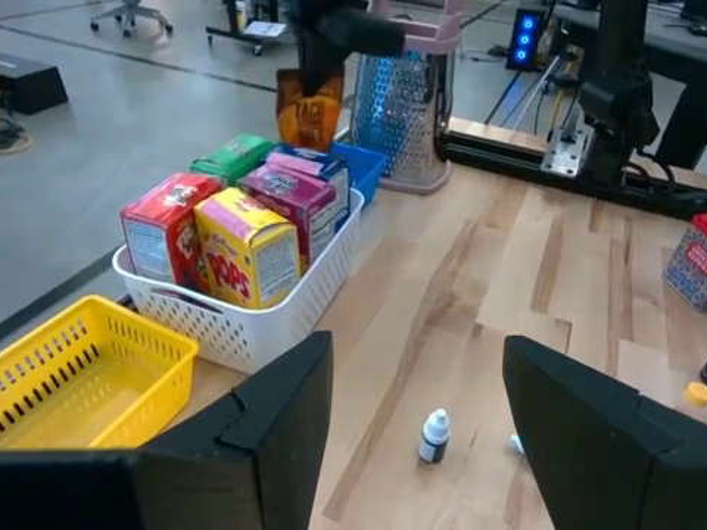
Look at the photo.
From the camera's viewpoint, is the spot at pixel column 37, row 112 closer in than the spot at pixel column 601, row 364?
Nope
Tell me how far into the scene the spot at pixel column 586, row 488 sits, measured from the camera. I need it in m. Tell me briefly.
The camera sees the spot at pixel column 586, row 488 at a depth of 0.07 m.
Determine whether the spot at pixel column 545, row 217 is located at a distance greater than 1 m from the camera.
Nope
